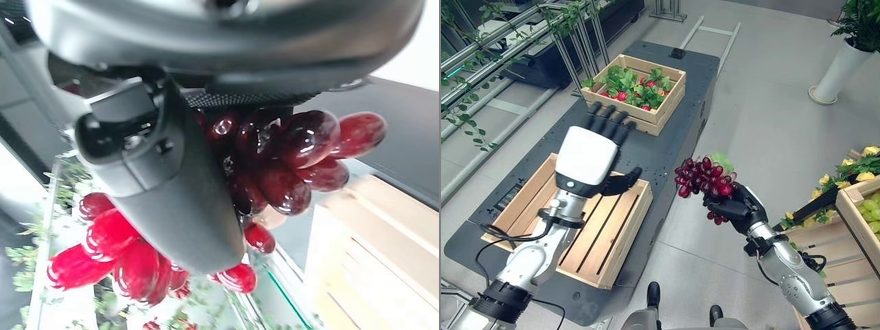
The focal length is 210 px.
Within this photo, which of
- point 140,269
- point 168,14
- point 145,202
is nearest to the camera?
point 168,14

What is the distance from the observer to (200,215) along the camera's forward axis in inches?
2.90

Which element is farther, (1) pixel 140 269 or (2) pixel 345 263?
(2) pixel 345 263

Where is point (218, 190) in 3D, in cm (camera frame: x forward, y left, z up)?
(7.8, 0.0, -0.8)

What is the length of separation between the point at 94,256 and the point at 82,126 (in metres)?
0.063

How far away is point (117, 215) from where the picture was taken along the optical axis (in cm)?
9.8

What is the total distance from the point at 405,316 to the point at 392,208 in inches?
12.26

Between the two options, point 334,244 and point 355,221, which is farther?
point 334,244

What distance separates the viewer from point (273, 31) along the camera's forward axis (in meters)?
0.046

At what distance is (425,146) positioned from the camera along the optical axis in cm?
39.5

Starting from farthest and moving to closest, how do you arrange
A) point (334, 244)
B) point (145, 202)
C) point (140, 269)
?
point (334, 244) → point (140, 269) → point (145, 202)

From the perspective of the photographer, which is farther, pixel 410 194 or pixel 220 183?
pixel 410 194

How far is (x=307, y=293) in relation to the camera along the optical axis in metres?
0.573

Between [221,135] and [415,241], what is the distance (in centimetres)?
34.4

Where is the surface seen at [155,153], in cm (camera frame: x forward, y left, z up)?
(5.7, 1.7, 0.5)

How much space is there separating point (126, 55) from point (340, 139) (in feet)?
0.318

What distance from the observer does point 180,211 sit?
6.9 centimetres

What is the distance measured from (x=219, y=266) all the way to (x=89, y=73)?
8.3 centimetres

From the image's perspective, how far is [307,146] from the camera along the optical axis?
9.4cm

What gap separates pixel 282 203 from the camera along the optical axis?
100 millimetres

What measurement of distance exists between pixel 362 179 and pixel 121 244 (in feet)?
1.407

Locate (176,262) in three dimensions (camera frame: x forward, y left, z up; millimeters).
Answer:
(86, 18, -38)

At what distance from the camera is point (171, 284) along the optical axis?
0.120m
